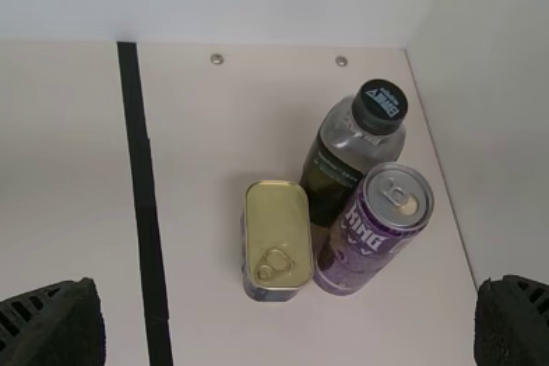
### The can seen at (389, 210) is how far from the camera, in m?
0.388

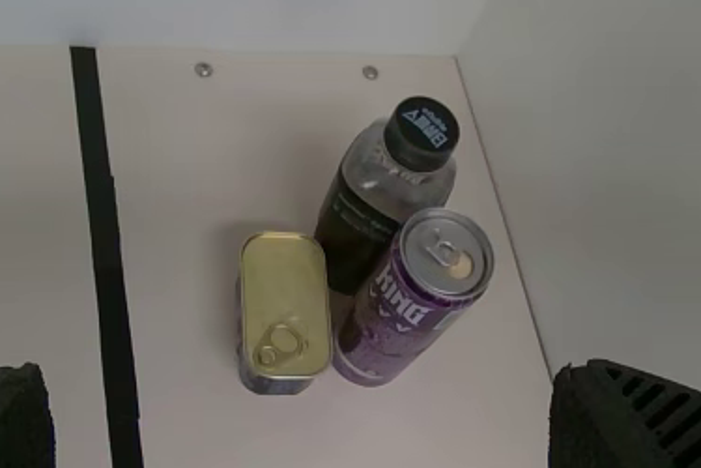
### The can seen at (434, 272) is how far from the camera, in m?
0.387

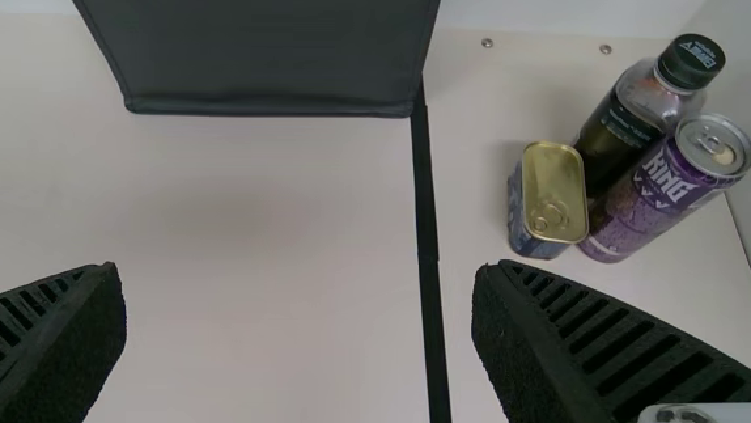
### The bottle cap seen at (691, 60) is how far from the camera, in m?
0.368

